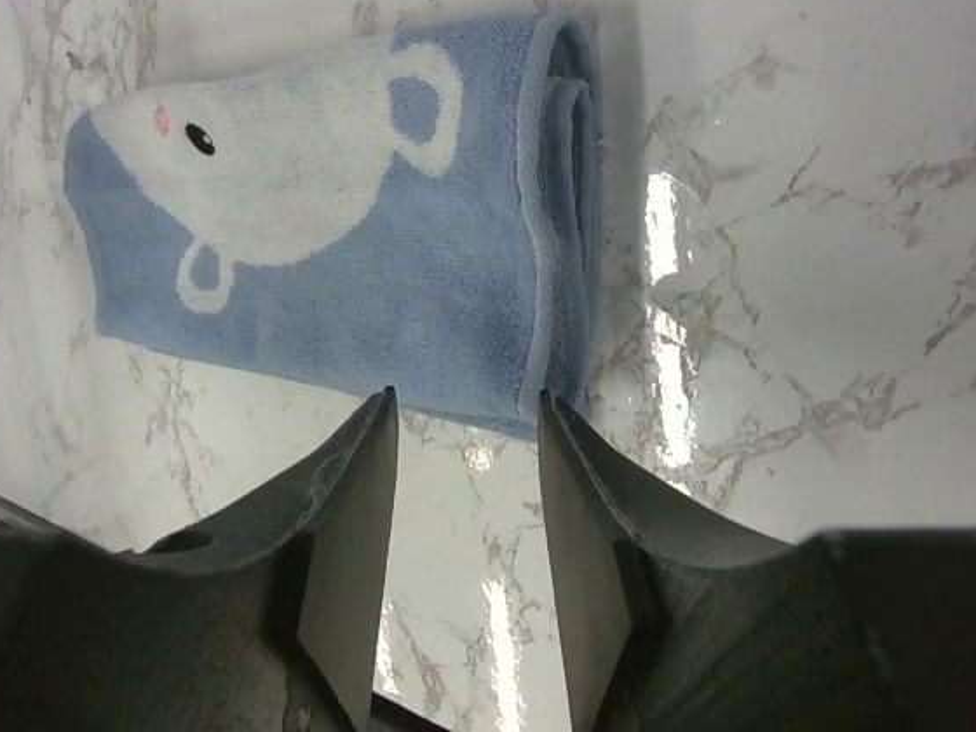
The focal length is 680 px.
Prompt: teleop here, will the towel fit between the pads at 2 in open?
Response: No.

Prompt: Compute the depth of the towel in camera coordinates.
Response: 8.7 in.

